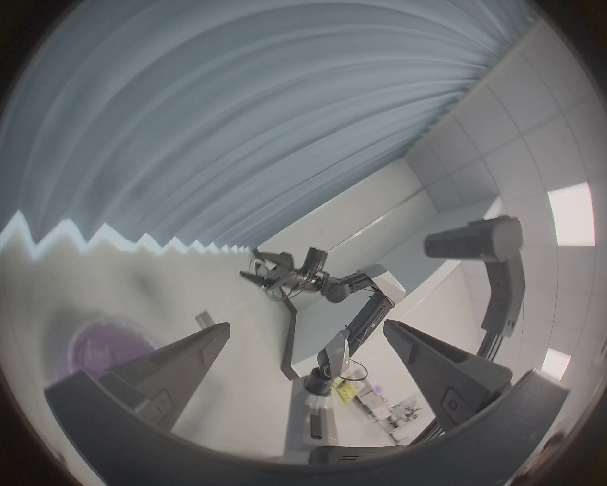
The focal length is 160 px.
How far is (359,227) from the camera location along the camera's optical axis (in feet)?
7.112

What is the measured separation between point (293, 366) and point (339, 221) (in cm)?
174.6

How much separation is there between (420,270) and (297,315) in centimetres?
148.3

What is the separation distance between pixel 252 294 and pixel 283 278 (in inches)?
48.12

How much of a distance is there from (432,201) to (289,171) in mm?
2401

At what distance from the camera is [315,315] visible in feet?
5.648

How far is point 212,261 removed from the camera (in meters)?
1.156

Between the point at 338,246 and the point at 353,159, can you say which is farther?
the point at 338,246

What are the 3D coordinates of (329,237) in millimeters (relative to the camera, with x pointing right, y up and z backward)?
(352, 74, -2169)

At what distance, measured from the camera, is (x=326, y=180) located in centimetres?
129.1

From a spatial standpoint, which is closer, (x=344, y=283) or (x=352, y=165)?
(x=344, y=283)

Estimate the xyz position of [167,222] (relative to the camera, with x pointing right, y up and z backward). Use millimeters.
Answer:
(-609, 94, -598)

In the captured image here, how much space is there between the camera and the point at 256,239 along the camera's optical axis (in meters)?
1.850

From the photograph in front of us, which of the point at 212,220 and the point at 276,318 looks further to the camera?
the point at 276,318

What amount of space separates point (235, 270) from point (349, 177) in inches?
58.84

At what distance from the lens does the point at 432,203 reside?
2110mm

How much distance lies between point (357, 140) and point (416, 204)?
180.7cm

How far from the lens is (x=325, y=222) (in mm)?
2158

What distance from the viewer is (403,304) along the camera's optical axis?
1038mm

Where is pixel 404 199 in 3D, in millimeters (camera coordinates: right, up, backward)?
(1495, 651, -2140)

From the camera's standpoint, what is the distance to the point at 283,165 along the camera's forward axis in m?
0.776

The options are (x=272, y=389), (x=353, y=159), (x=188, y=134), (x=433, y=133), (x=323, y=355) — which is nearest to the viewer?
(x=188, y=134)

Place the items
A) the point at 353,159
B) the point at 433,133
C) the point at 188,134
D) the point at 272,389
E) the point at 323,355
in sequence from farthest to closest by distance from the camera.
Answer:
the point at 433,133
the point at 353,159
the point at 272,389
the point at 323,355
the point at 188,134
